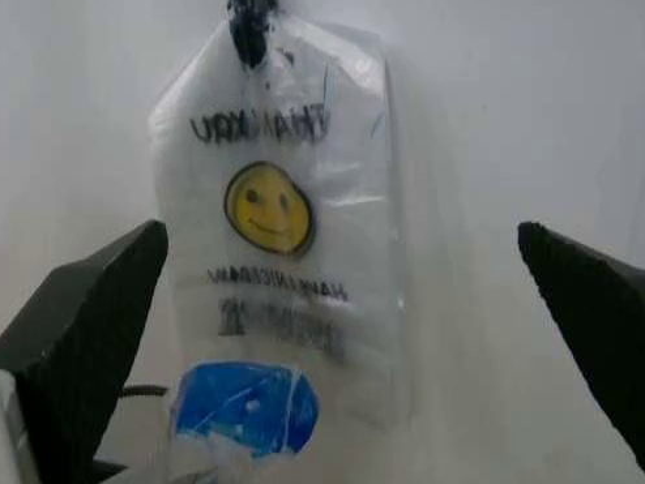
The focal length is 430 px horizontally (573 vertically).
Q: Looking at this photo, what's the depth of the point at (347,37)?
A) 0.454 meters B) 0.808 meters
A: A)
Q: What distance is the point at (611,225) from the camera at?
A) 0.115 meters B) 0.925 meters C) 0.462 meters D) 0.230 meters
A: C)
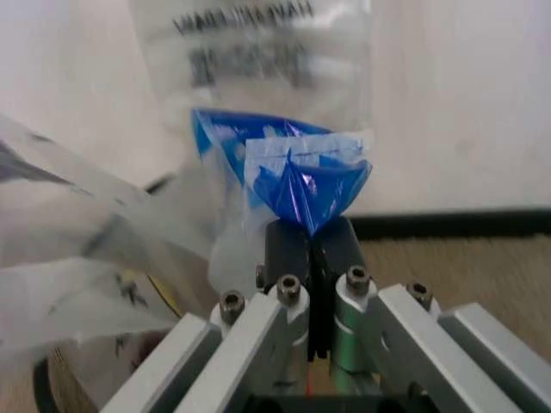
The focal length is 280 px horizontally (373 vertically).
Q: Looking at this photo, what's the depth of the point at (442,283)?
A) 0.499 meters B) 0.138 meters C) 0.263 meters D) 0.948 meters
A: A)
Q: What distance is the point at (473,136) from the camera at?
A) 1.806 meters B) 0.902 meters C) 0.450 meters
A: C)
